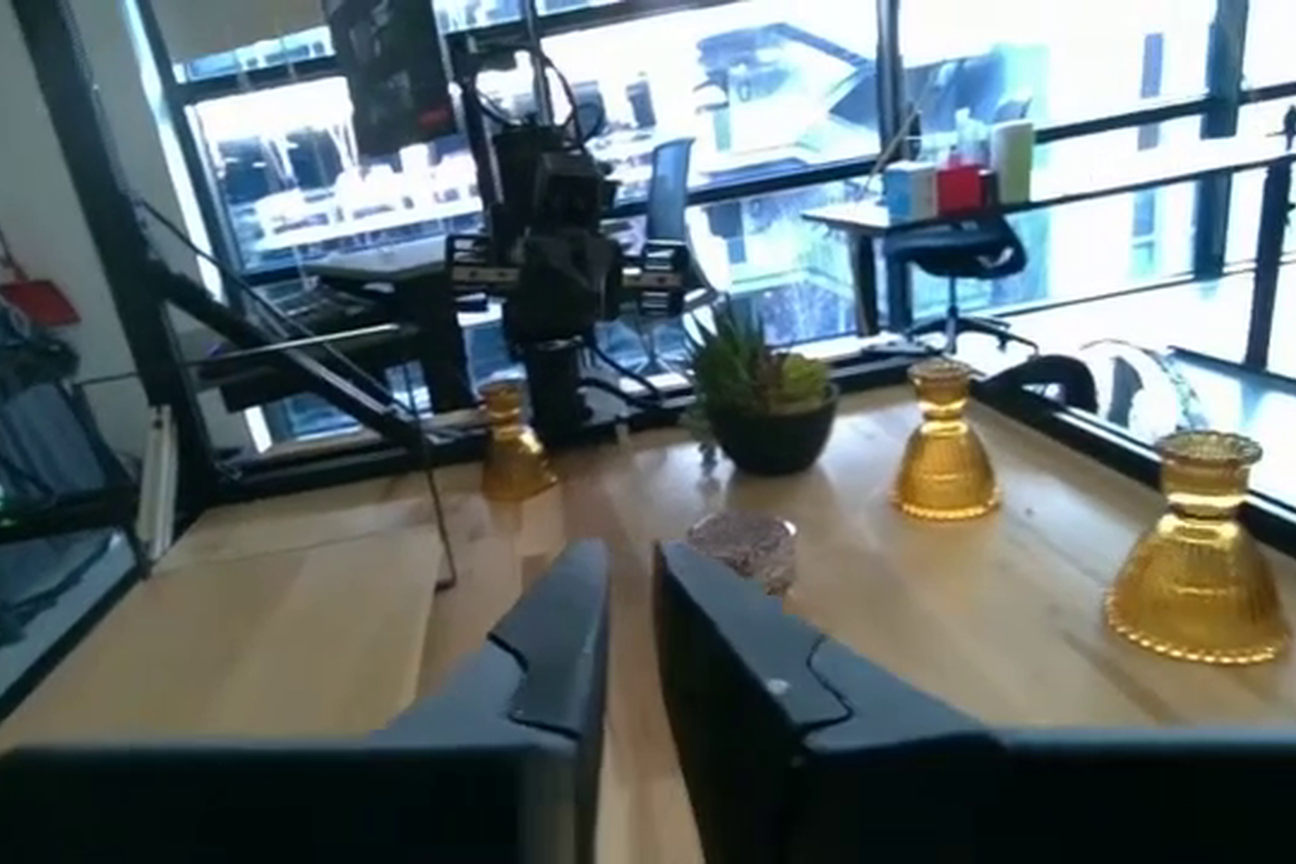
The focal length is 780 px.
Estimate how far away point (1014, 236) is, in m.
3.072
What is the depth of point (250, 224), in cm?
346.5
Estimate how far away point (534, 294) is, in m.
0.562
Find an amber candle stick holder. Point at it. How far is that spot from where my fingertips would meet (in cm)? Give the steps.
Where the fingertips would meet: pixel (642, 565), depth ≈ 10.9 cm
Amber candle stick holder: pixel (1194, 608), depth ≈ 34.5 cm
Forward = object depth - fingertip depth = 34.5 - 10.9 = 23.6 cm
Right of the fingertips ≈ 27.2 cm
Down from the fingertips ≈ 6.1 cm
Straight-line distance = sqrt(forward^2 + right^2 + down^2) = sqrt(23.6^2 + 27.2^2 + 6.1^2) = 36.5 cm
